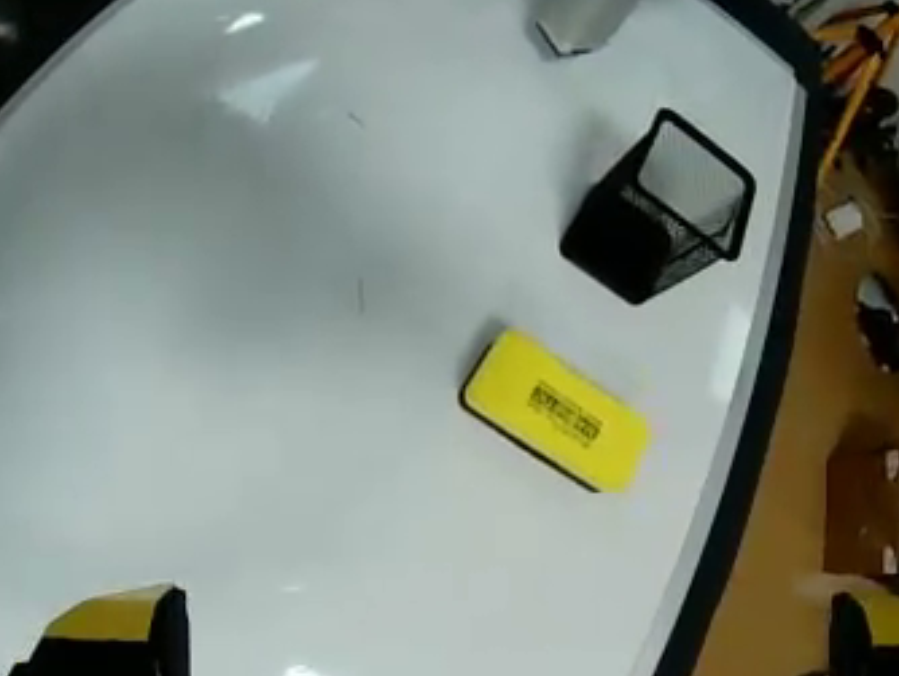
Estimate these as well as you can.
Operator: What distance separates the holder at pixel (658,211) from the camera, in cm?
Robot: 29.7cm.
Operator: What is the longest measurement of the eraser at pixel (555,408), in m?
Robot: 0.112m.
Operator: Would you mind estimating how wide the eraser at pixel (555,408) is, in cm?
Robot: 5.3cm.
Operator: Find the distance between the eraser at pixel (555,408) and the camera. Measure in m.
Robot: 0.319m.
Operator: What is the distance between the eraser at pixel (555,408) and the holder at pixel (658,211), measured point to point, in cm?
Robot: 12.4cm.
